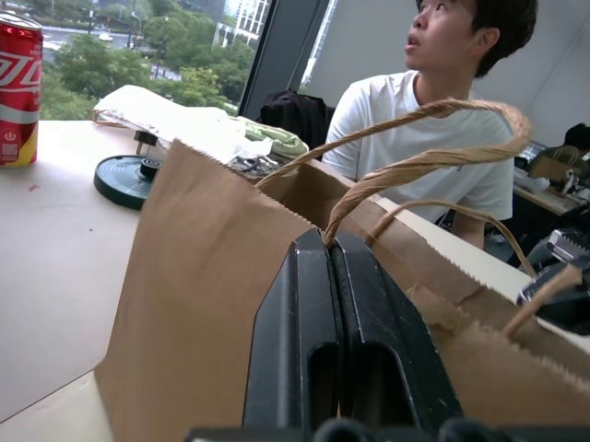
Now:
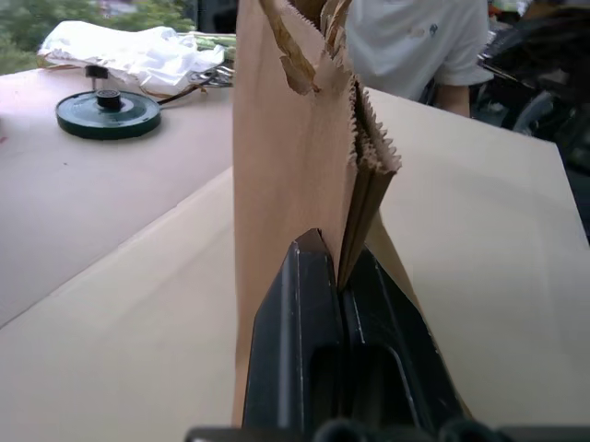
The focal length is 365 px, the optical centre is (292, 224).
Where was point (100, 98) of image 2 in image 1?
[143, 166]
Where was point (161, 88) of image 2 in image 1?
hidden
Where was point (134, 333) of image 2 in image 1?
out of view
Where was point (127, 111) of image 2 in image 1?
hidden
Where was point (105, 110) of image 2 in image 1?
[146, 180]
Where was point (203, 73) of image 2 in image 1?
[246, 159]
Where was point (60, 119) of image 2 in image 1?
[97, 178]
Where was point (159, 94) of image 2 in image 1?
hidden
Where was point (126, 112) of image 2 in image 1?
hidden
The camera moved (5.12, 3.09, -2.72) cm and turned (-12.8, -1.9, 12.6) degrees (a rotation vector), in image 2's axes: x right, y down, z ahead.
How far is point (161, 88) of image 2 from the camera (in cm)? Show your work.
Match in image 1: hidden, so can't triangulate
Estimated depth ≈ 52.6 cm
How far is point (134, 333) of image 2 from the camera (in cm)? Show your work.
Match in image 1: out of view, so can't triangulate
Estimated depth ≈ 22.4 cm
